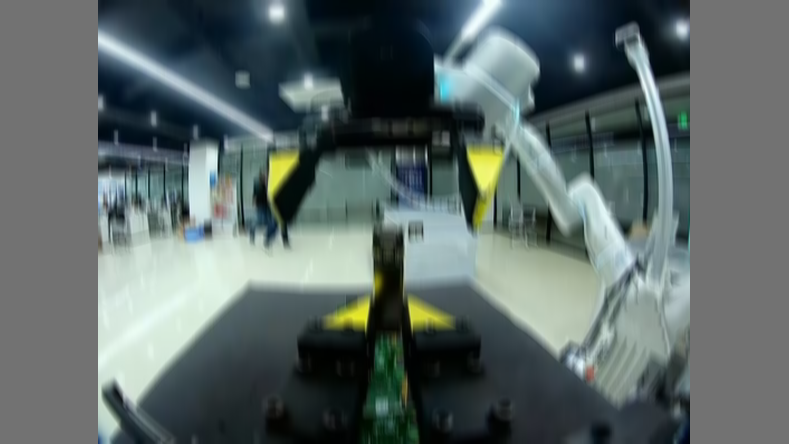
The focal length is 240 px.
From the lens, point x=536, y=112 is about 3.71 meters away.
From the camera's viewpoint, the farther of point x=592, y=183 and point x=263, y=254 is point x=263, y=254.
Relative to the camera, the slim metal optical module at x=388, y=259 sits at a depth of 0.10 meters.
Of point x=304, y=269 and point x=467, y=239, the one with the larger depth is point x=304, y=269.
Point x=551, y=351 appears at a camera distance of 0.32 meters.
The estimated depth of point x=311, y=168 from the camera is 0.15 meters.
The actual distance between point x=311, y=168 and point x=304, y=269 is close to 3.08 meters.
